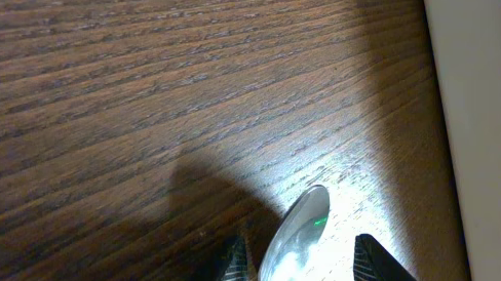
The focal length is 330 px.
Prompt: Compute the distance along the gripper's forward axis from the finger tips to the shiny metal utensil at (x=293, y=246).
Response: 1.0 cm.

